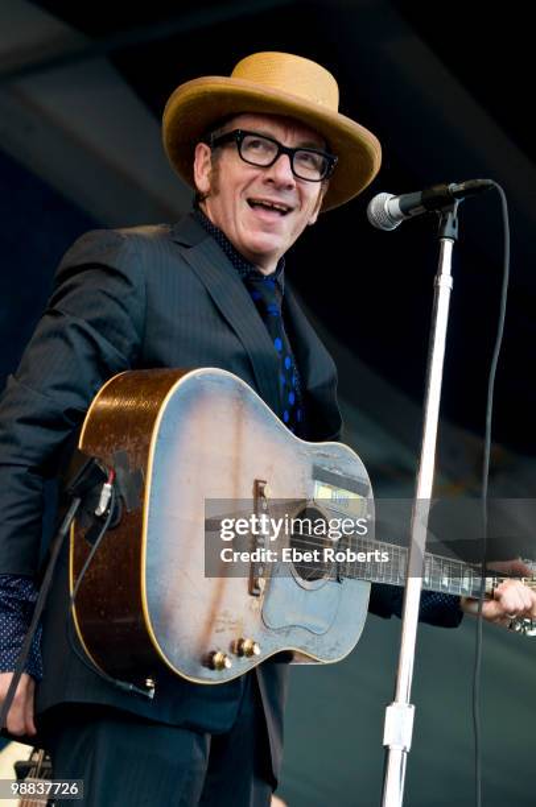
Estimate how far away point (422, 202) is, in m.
3.490
